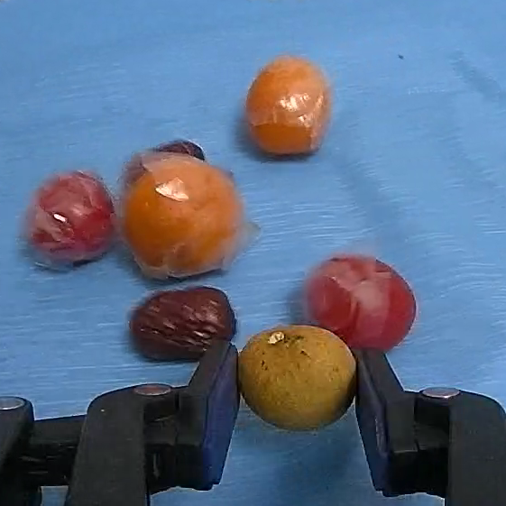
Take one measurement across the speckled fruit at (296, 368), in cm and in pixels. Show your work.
Physical span ≈ 2.1 cm
Endpoints: (296, 326), (296, 429)
Apparent span = 429 - 326 = 103 px
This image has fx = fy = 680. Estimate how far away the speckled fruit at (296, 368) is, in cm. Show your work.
Depth = focal length · physical span / apparent span = 680 · 2.1 / 103 = 13.9 cm
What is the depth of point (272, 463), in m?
0.167
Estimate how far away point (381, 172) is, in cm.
25.8
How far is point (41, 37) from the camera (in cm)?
34.6
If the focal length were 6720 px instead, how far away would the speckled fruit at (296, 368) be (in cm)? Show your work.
Depth = focal length · physical span / apparent span = 6720 · 2.1 / 103 = 137.0 cm
